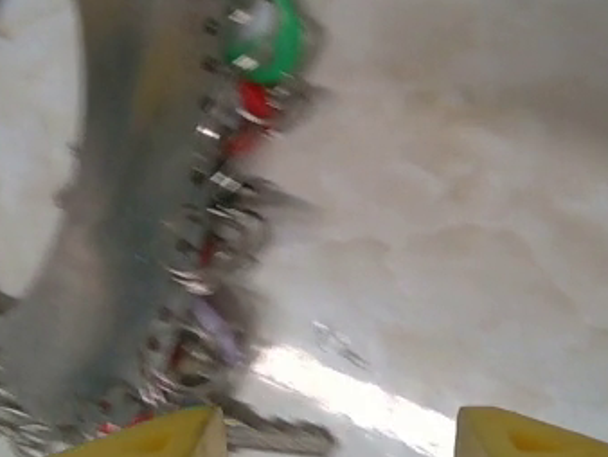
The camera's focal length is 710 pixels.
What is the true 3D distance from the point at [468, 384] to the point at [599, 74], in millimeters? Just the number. 81
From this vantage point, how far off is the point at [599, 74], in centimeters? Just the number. 15.4
